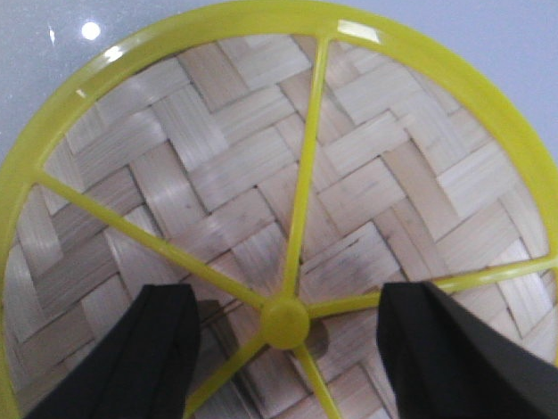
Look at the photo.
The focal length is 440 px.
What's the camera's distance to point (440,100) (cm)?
15.3 centimeters
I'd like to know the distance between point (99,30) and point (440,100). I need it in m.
0.134 meters
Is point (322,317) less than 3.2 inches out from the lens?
No
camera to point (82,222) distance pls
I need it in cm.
14.3 centimeters
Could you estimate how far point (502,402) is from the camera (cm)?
7.1 centimeters
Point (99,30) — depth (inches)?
6.9 inches
